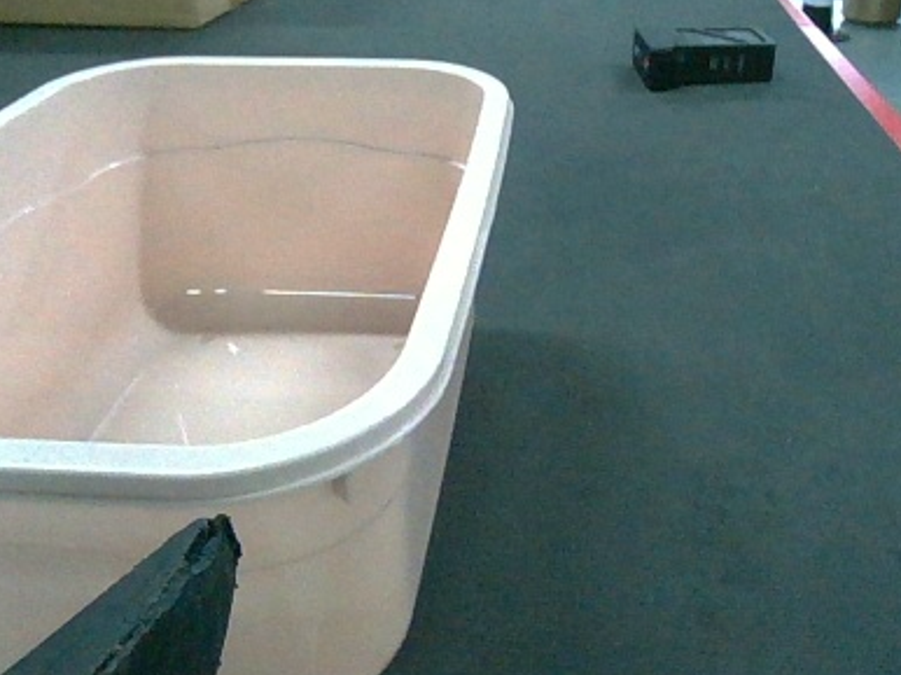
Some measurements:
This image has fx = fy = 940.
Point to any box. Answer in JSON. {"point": [134, 428]}
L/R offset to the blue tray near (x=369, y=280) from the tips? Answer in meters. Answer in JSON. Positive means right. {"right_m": null}
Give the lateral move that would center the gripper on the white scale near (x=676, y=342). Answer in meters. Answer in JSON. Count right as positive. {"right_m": null}
